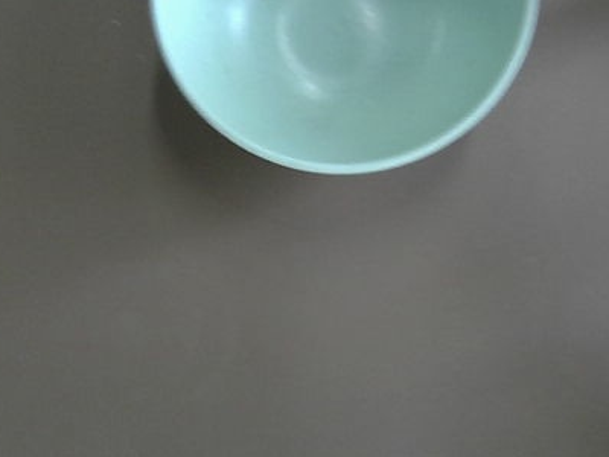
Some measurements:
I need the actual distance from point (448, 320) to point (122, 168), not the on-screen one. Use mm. Roughly 152 millimeters.
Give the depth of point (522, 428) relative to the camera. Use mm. Looks like 297 millimeters.
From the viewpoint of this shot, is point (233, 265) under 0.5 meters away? yep
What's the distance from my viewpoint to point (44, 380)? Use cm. About 30.4 centimeters from the camera.
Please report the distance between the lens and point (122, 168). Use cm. The depth is 30.2 centimeters.
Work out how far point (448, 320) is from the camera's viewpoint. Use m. Looks like 0.298 meters.
